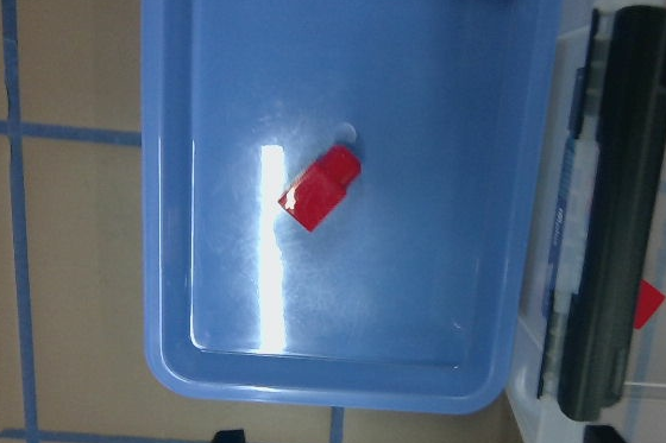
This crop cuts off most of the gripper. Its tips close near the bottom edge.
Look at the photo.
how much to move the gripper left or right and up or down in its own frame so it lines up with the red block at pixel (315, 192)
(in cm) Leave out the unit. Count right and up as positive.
(-5, 7)

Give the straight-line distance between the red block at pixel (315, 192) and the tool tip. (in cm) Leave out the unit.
21

